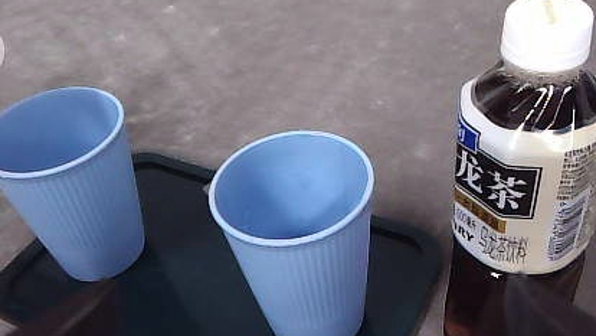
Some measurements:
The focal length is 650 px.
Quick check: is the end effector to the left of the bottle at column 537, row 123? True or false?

true

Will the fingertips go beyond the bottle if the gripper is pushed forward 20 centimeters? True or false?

true

